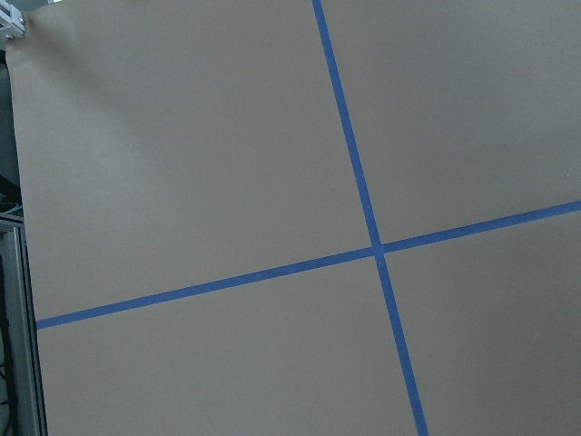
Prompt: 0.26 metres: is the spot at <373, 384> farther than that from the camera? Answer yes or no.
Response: yes

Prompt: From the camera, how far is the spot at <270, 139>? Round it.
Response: around 0.48 metres

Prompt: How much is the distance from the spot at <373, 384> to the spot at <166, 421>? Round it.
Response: around 0.22 metres

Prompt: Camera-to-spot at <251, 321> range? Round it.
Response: around 0.45 metres

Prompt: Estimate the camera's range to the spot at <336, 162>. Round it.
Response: around 0.46 metres

